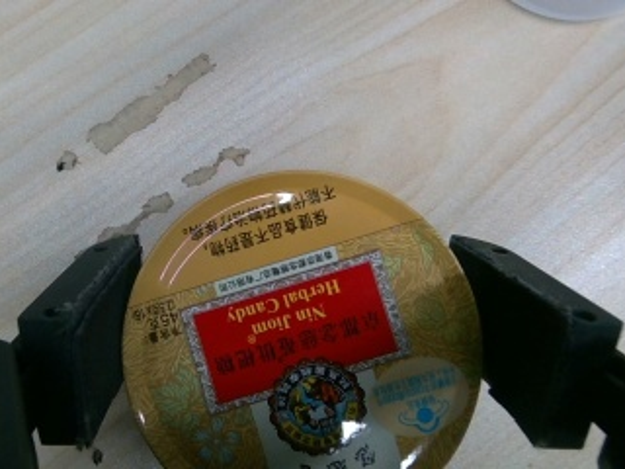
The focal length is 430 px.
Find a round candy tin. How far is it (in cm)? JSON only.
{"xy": [303, 327], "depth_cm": 7.2}
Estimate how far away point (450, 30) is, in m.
0.12
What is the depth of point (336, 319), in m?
0.07
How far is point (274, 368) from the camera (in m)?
0.07
